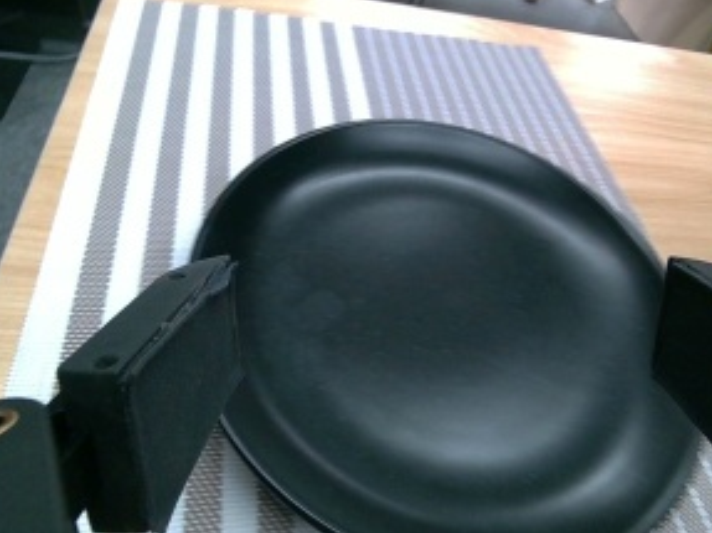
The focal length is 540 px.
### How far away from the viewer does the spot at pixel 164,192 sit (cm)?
~25.5 centimetres

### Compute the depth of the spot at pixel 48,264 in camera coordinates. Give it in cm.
~22.2 centimetres

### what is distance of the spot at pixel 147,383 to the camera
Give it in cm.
~6.9 centimetres

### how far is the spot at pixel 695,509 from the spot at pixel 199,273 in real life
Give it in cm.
~21.6 centimetres

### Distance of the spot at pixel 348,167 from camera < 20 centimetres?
No

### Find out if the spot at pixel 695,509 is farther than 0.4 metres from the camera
No

